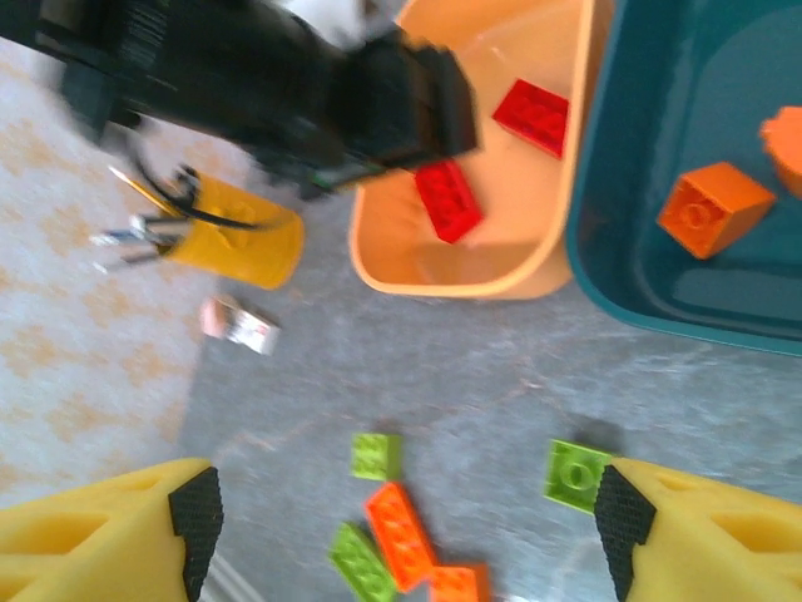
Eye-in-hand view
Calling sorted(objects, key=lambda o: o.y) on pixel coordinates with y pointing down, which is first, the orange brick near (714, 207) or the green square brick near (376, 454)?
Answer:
The orange brick
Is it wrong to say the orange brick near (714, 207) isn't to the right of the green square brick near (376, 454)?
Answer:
Yes
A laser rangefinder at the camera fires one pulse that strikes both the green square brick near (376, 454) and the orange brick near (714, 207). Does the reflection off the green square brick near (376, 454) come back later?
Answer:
Yes
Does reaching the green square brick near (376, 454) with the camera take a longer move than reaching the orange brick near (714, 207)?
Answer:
Yes
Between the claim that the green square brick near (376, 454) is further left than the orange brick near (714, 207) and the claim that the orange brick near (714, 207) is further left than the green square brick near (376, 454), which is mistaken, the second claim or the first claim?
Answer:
The second claim
